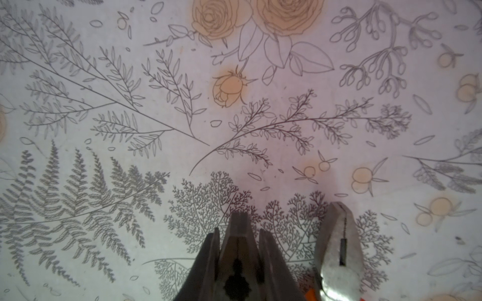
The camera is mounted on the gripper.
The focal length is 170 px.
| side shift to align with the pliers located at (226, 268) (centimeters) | 0.5 to the left |
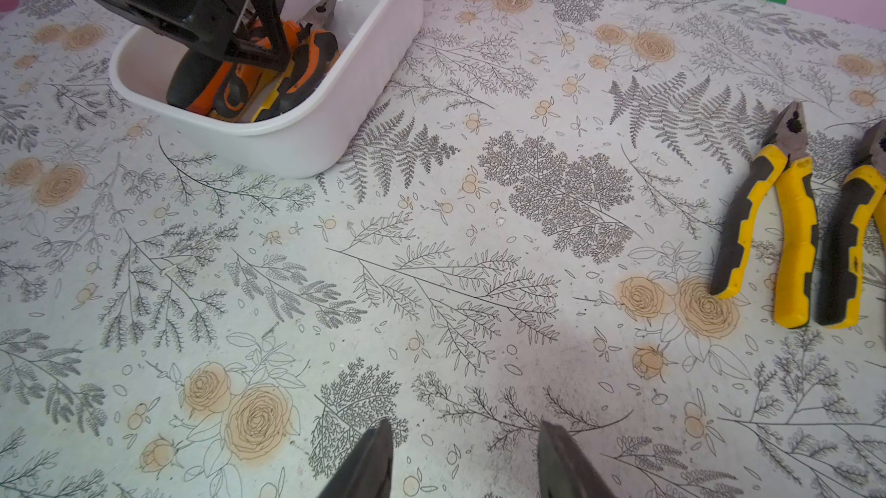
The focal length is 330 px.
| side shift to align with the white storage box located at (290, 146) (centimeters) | 11.7 to the left |
